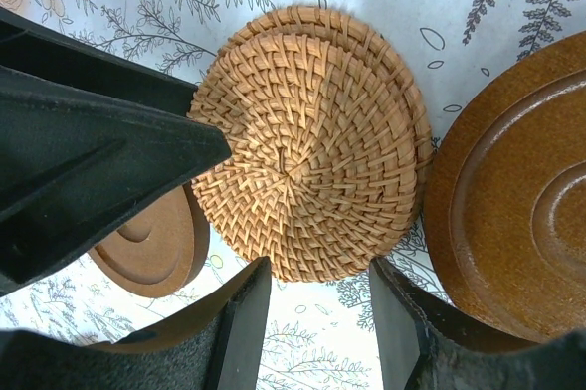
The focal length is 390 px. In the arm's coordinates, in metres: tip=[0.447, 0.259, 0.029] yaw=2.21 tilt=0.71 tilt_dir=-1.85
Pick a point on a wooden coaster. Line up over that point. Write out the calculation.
Wooden coaster: pixel (531, 199)
Going straight down, the gripper lands at: (328, 258)
Error right in the image ≈ 0.067 m
Error up in the image ≈ 0.032 m
Image right, in the arm's axes = (cos(yaw), sin(yaw)) = (cos(2.21), sin(2.21)) = (-0.597, 0.803)
Image up, in the arm's axes = (-sin(yaw), cos(yaw)) = (-0.803, -0.597)
Move = error right × image right + error up × image up = 0.067 × (-0.597, 0.803) + 0.032 × (-0.803, -0.597) = (-0.066, 0.035) m
Goal = tip + move = (0.447, 0.259) + (-0.066, 0.035) = (0.381, 0.294) m
Length of the move = √((-0.066)² + 0.035²) = 0.075 m
Lined up before moving (within 0.02 m)? 0.075 ≥ 0.02, so no
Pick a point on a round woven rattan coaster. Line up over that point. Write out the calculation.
Round woven rattan coaster: pixel (312, 192)
Going straight down, the gripper lands at: (328, 258)
Error right in the image ≈ -0.007 m
Error up in the image ≈ 0.026 m
Image right, in the arm's axes = (cos(yaw), sin(yaw)) = (cos(2.21), sin(2.21)) = (-0.597, 0.803)
Image up, in the arm's axes = (-sin(yaw), cos(yaw)) = (-0.803, -0.597)
Move = error right × image right + error up × image up = -0.007 × (-0.597, 0.803) + 0.026 × (-0.803, -0.597) = (-0.017, -0.021) m
Goal = tip + move = (0.447, 0.259) + (-0.017, -0.021) = (0.430, 0.238) m
Length of the move = √((-0.017)² + (-0.021)²) = 0.027 m
Lined up before moving (within 0.02 m)? 0.027 ≥ 0.02, so no
